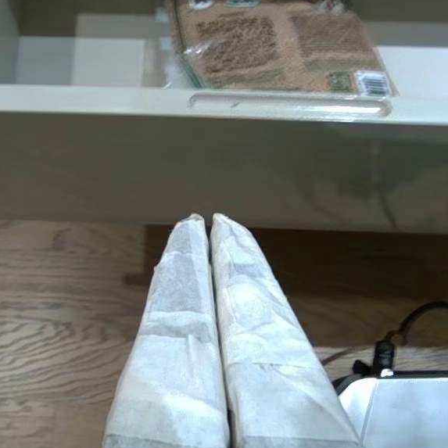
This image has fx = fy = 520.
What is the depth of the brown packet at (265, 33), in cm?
50.4
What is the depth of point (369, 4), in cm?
57.8
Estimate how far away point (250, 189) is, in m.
0.432
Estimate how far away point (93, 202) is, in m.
0.478
